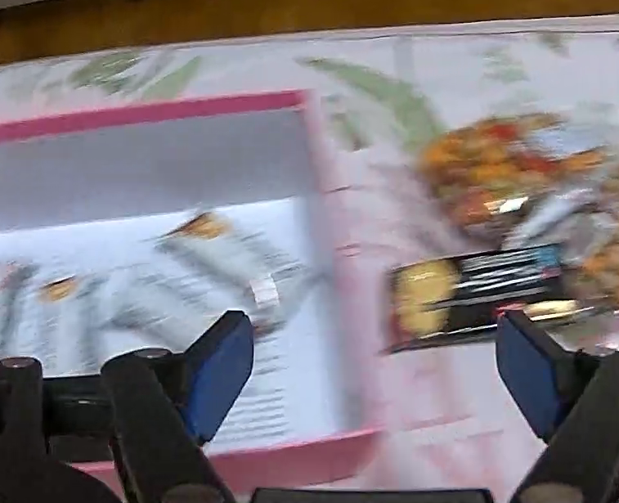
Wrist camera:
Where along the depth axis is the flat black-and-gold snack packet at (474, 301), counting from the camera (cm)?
37 centimeters
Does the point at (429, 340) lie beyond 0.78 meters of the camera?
no
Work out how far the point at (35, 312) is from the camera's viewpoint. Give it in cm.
39 centimeters
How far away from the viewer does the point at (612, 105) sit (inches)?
20 inches
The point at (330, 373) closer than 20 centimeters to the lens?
no
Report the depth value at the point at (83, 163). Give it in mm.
374 millimeters
